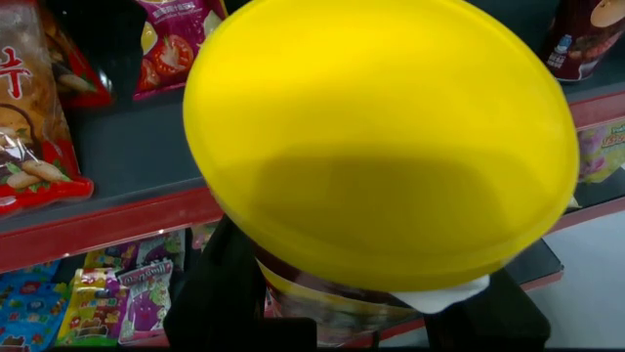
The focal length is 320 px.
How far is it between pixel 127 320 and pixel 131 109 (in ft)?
1.479

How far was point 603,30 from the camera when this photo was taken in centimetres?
34.4

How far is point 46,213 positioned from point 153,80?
192mm

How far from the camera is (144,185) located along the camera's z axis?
0.311 m

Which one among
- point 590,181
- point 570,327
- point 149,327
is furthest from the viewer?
point 570,327

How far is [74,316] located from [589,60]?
93.5 centimetres

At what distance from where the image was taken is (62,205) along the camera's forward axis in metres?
0.299

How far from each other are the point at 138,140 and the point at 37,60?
0.124 metres

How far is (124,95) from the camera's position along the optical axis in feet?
1.364

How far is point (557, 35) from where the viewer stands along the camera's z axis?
36.9 cm

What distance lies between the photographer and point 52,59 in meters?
0.371

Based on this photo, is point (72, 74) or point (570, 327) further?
point (570, 327)

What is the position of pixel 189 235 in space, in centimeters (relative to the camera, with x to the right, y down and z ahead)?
(-28.6, 12.8, 74.2)

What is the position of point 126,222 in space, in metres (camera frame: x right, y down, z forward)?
(-0.180, 0.041, 0.307)

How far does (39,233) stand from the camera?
295 mm

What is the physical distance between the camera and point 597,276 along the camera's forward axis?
1213 mm

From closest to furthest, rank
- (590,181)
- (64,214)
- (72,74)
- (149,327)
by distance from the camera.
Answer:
1. (64,214)
2. (72,74)
3. (149,327)
4. (590,181)

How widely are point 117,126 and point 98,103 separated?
6.5 cm

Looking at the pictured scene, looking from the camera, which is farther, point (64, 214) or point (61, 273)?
point (61, 273)

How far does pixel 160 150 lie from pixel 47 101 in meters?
0.120

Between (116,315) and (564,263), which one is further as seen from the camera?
(564,263)

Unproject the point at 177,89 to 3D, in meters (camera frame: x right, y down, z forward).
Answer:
(-0.179, -0.120, 0.419)

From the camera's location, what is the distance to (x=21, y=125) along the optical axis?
0.968ft
